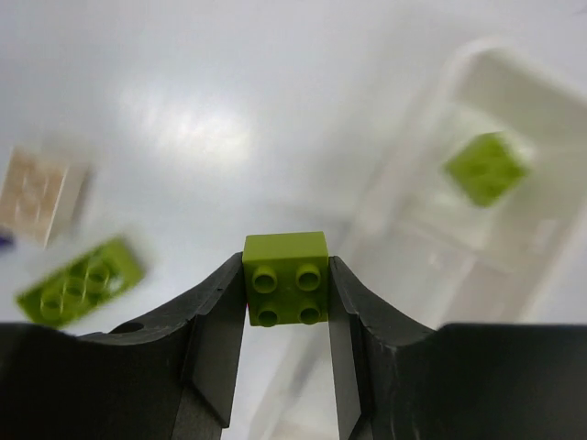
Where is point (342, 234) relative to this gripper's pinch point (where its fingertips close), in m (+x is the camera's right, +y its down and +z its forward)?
(0.032, -0.008, 0.080)

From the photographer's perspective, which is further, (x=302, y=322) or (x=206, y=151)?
(x=206, y=151)

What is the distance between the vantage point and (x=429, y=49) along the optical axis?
213 millimetres

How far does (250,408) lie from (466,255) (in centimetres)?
17.9

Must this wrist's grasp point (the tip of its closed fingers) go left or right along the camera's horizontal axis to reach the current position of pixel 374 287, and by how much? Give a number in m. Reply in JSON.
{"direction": "right", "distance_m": 0.053}

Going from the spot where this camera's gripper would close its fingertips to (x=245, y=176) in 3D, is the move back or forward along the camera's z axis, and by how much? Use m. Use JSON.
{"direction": "forward", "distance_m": 0.071}

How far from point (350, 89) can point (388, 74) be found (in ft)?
0.079

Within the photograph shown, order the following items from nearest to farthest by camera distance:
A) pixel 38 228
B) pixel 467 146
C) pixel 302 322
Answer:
1. pixel 302 322
2. pixel 38 228
3. pixel 467 146

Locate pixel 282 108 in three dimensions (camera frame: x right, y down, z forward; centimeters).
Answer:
(-1.2, -6.5, 21.4)

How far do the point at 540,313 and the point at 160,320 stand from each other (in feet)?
0.862

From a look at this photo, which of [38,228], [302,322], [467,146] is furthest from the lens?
[467,146]

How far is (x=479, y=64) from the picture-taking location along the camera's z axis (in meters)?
0.216

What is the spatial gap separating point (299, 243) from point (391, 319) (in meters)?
0.062

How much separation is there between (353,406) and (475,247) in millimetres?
193

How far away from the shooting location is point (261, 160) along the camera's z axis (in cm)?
21.9

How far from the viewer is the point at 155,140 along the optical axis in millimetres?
213

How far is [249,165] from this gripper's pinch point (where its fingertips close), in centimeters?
9.0

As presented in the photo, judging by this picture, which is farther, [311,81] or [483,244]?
[483,244]

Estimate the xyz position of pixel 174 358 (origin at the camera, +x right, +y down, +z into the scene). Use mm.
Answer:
(-22, 25, 63)

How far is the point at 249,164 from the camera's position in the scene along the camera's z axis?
0.219m

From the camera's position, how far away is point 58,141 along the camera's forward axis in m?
0.210

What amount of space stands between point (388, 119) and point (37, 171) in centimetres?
20.1

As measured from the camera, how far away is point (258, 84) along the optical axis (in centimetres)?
21.1

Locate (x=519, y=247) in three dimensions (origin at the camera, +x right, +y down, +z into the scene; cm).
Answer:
(14.4, 2.0, 23.6)

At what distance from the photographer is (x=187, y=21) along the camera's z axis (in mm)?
203

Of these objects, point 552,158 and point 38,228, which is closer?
point 38,228

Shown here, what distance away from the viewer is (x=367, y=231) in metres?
0.229
